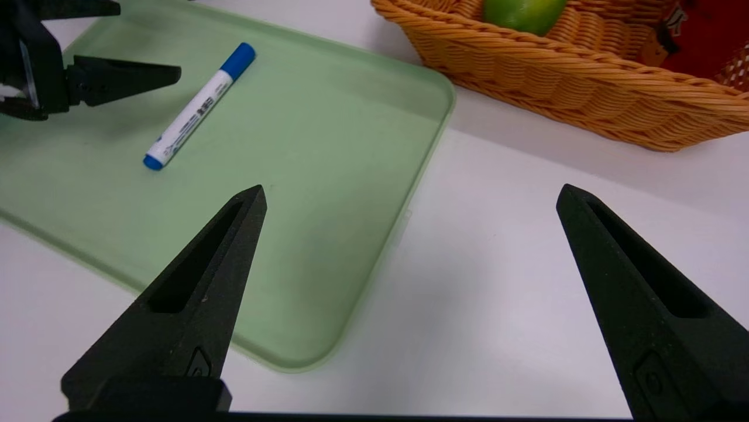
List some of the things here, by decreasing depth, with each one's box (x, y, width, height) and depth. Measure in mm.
green tray: [0, 0, 455, 372], 319 mm
blue and white marker: [143, 43, 113, 128], 315 mm
red snack bag: [637, 0, 112, 79], 257 mm
brown wicker basket: [371, 0, 378, 151], 235 mm

